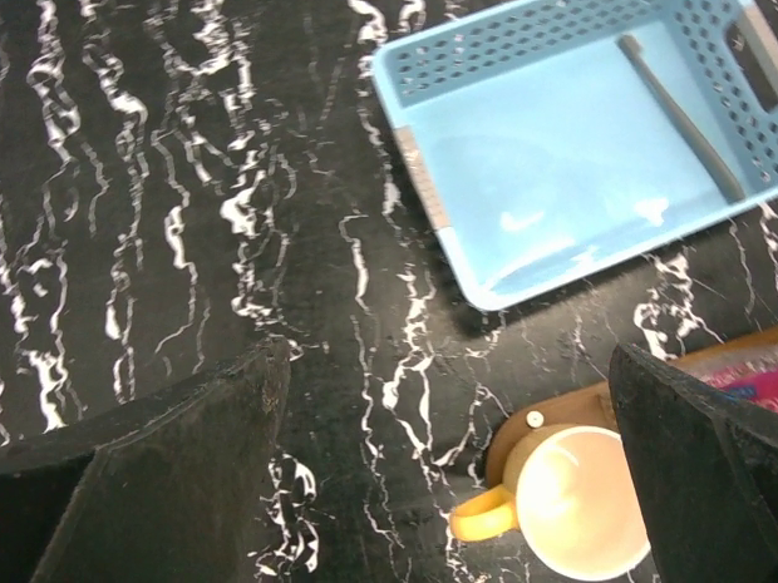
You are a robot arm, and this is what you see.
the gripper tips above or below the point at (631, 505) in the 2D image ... above
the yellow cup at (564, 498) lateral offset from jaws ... 2.5 inches right
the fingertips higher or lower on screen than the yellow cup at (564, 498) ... higher
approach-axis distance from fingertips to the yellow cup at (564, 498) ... 0.8 inches
